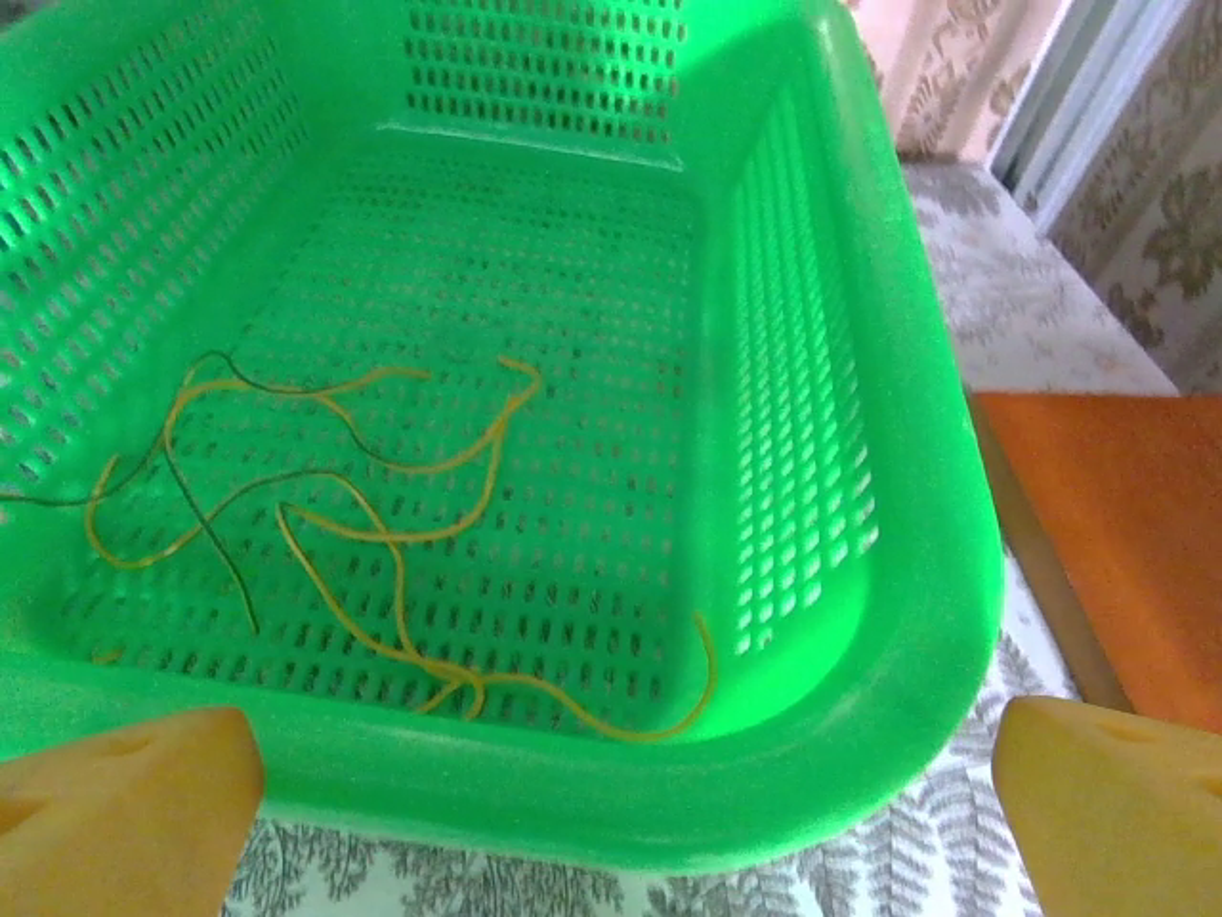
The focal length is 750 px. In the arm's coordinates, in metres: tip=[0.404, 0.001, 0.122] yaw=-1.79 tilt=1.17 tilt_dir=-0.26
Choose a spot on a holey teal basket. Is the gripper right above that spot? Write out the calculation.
Holey teal basket: pixel (638, 199)
Spot straight below the gripper: (616, 783)
Gap right in the image ~ 0.020 m
Gap up in the image ~ 0.301 m
Image right, in the arm's axes = (cos(yaw), sin(yaw)) = (cos(-1.79), sin(-1.79)) = (-0.217, -0.976)
Image up, in the arm's axes = (-sin(yaw), cos(yaw)) = (0.976, -0.217)
Move = gap right * image right + gap up * image up = 0.020 * (-0.217, -0.976) + 0.301 * (0.976, -0.217) = (0.289, -0.085) m
Target = tip + move = (0.404, 0.001) + (0.289, -0.085) = (0.693, -0.084) m
Length of the move = sqrt(0.289**2 + (-0.085)**2) = 0.301 m
Lined up (within 0.02 m)? 0.301 >= 0.02, so no
